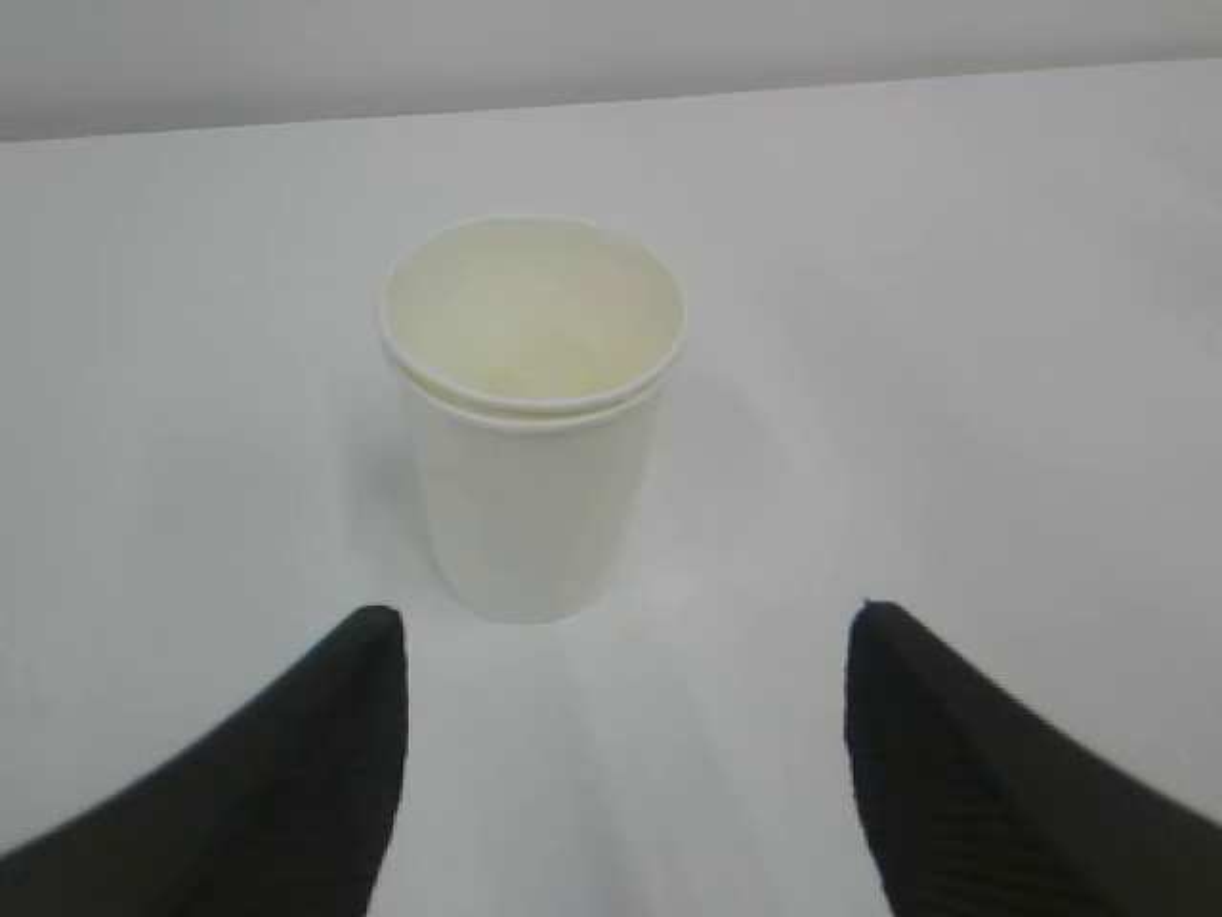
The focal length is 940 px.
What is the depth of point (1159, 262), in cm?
40.3
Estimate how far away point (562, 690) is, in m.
0.230
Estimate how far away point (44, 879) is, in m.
0.065
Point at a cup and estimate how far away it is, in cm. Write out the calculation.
Pixel: (531, 329)
Opposite edges: (452, 589), (562, 219)
Apparent size = sqrt((562 - 452)**2 + (589 - 219)**2) = 386 px
Real size ~ 9.9 cm
Depth = focal length * real size / apparent size = 940 * 9.9 / 386 = 24.1 cm
